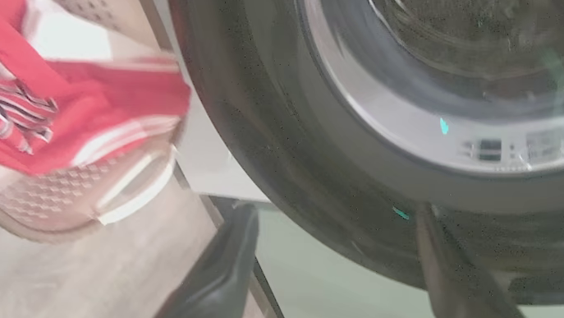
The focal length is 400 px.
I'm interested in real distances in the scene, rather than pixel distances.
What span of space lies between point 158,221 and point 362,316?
42.7 cm

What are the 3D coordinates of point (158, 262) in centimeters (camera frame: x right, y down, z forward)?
(-21.0, 17.8, 71.7)

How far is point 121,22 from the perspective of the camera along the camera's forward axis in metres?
0.449

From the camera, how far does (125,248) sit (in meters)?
0.656

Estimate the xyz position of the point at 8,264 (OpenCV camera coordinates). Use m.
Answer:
(-0.313, 0.122, 0.500)

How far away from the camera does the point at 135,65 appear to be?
435 mm

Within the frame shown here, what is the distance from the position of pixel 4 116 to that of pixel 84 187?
8.2 cm

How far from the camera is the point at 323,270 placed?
724 mm

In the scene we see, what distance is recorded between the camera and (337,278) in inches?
28.47

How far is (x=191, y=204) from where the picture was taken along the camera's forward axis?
790 mm

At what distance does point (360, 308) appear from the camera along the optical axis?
759 millimetres

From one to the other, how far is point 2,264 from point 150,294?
10.01 inches

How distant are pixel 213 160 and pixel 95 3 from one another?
0.875 ft

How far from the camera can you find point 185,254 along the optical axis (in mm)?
777

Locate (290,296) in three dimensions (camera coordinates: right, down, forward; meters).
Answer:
(0.017, 0.286, 0.829)

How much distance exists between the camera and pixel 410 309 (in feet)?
2.278
